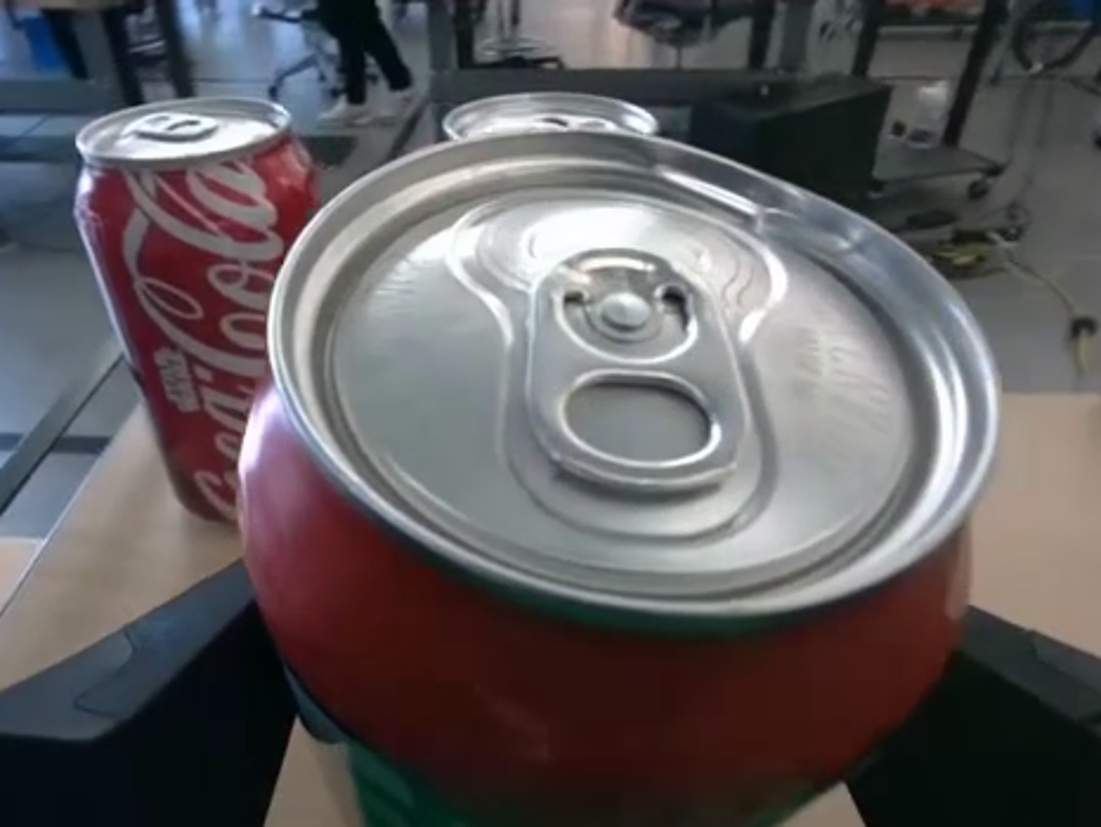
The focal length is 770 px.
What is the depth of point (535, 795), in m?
0.063
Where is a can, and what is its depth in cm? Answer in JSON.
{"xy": [622, 433], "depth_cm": 6.6}
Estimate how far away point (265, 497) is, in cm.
7.4
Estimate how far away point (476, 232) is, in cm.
8.1
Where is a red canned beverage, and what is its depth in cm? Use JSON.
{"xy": [197, 197], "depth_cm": 18.1}
